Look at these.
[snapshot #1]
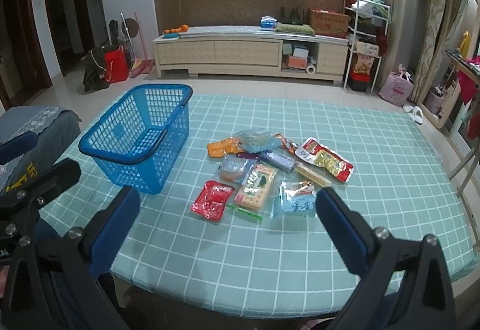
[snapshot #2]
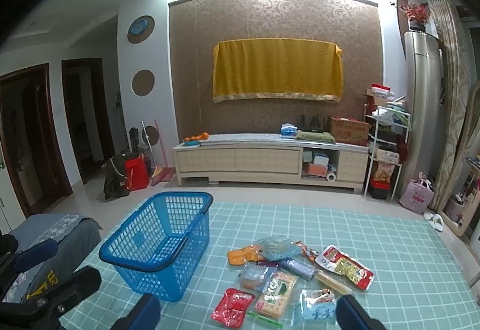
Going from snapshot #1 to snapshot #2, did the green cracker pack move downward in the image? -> yes
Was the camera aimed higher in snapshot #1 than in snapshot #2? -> no
